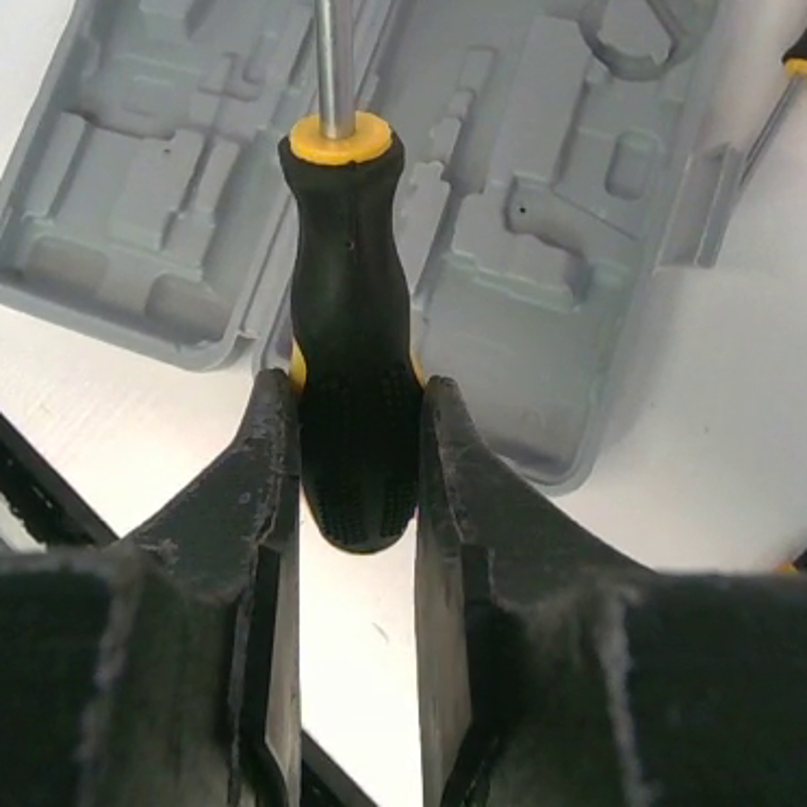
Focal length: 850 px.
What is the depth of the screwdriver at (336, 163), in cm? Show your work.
Actual size ≈ 1.6 cm
Endpoints: (283, 168), (402, 158)
Size in pixels = sqrt((402 - 283)^2 + (168 - 158)^2) = 119 px
Depth = focal length * actual size / size in pixels = 850 * 1.6 / 119 = 11.4 cm
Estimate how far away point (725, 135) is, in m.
0.299
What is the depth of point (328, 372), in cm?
12.7
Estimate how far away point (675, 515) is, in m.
0.276
